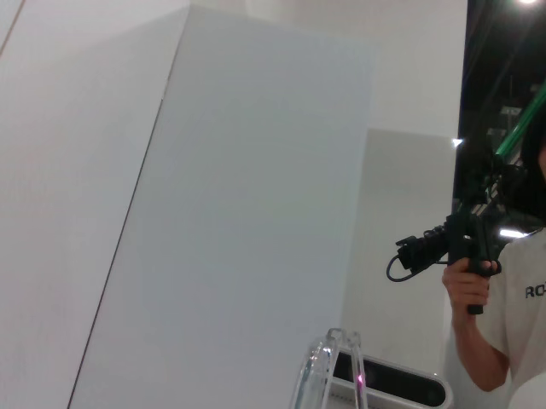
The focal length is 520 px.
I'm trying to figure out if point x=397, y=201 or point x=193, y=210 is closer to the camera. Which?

point x=193, y=210

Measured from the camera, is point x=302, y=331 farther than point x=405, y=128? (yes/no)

no

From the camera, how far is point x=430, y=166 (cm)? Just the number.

194.9

